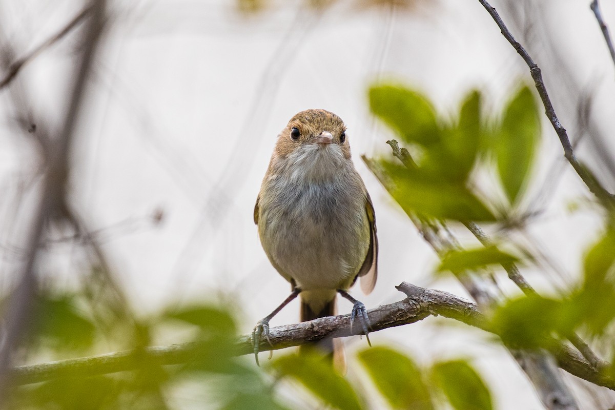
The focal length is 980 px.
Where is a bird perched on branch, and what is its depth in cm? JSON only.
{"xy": [316, 220], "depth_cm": 28.6}
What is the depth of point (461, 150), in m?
0.130
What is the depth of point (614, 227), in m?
0.125
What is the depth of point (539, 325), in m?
0.127
